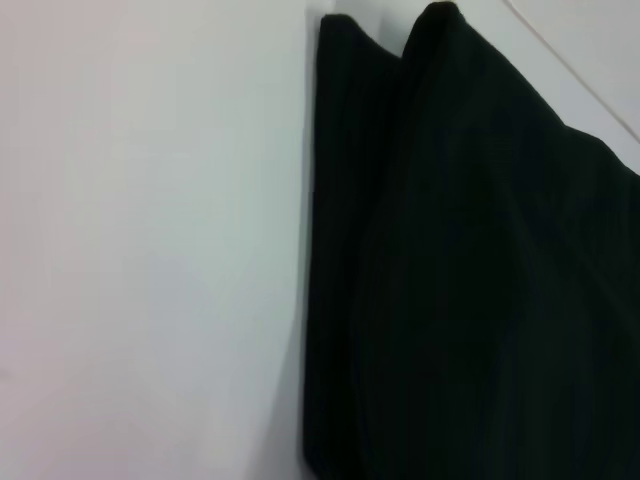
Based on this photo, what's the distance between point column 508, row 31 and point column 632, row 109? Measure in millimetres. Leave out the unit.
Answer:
161
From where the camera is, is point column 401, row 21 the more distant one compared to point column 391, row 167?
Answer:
yep
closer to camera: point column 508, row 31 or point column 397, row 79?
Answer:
point column 397, row 79
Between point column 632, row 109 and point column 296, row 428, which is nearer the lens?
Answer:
point column 296, row 428
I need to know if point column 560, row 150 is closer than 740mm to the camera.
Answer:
yep
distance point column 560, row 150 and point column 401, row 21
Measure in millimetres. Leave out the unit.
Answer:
101
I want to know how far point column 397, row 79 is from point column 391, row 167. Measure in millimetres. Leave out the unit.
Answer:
48
